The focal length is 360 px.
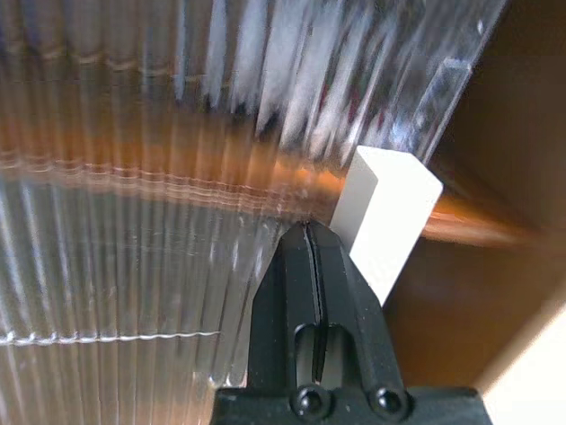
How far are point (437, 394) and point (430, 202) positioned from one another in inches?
1.62

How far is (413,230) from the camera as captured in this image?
89 millimetres

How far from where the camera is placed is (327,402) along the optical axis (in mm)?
63

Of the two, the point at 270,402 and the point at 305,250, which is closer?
the point at 270,402

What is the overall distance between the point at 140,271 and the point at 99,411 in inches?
3.68

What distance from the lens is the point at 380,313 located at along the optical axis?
7.3 centimetres

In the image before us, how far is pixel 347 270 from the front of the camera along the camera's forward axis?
83mm

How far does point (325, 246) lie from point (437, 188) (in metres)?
0.030

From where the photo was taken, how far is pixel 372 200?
0.088 metres

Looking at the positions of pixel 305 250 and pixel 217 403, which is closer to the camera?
pixel 217 403

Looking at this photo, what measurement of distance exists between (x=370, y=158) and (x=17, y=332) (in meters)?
0.160

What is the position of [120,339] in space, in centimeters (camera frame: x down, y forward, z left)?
(5.9, 16.3, 7.6)

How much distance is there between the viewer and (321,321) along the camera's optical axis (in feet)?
0.233

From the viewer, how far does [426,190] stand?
8.2 centimetres

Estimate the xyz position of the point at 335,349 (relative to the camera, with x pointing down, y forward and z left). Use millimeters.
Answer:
(28, 71, -11)

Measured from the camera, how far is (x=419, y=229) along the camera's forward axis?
0.089m

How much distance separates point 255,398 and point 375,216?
0.164ft

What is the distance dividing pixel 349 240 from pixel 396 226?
0.56 inches

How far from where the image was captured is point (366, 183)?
8.1cm

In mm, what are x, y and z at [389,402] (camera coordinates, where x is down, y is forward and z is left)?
(35, 65, -20)
